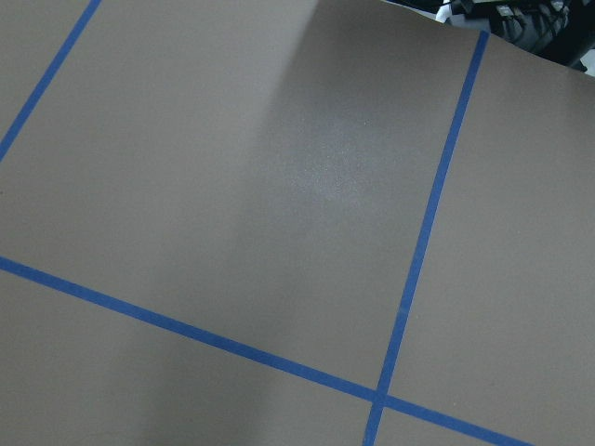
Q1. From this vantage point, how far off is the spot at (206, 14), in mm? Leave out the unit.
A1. 457

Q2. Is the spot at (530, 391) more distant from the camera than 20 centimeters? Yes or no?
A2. yes

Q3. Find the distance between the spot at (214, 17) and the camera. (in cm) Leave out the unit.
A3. 45.7

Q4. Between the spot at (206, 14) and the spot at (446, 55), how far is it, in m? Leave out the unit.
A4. 0.263

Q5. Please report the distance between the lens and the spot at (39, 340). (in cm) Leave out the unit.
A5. 36.0

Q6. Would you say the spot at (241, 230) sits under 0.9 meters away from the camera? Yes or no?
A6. yes

